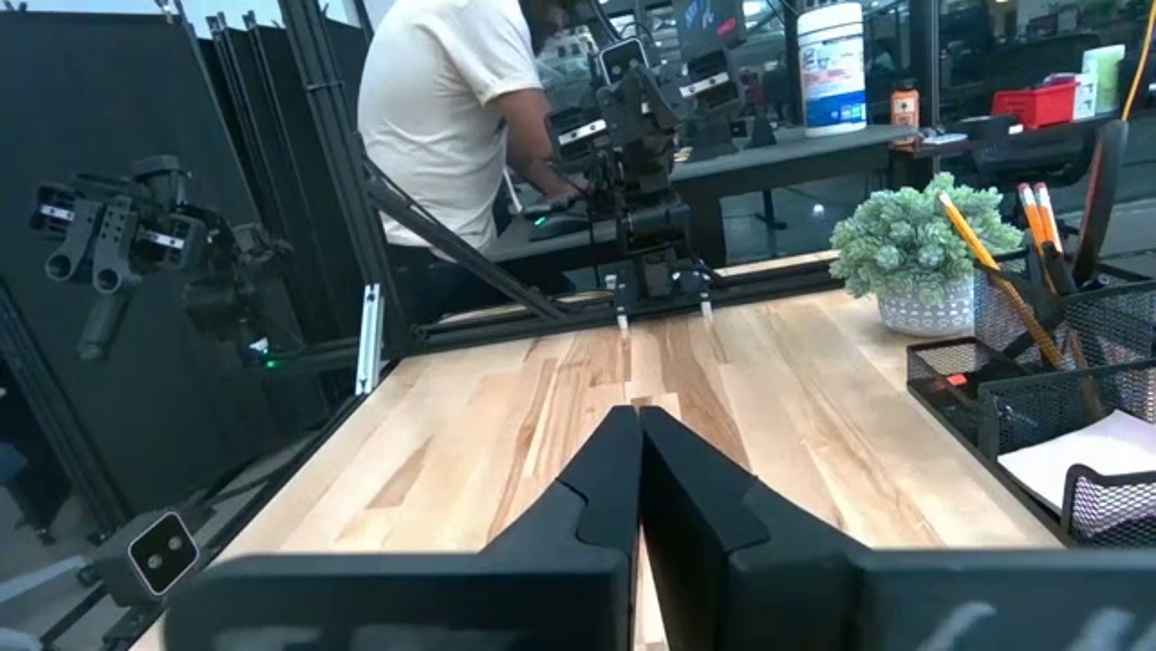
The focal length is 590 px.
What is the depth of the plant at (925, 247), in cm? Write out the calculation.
Physical size ≈ 9.9 cm
Endpoints: (885, 192), (950, 280)
Size in pixels = sqrt((950 - 885)^2 + (280 - 192)^2) = 109 px
Distance = focal length * physical size / size in pixels = 590 * 9.9 / 109 = 53.6 cm
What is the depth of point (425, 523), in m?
0.425
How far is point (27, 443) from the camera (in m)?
1.925
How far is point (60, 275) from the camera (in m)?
0.608
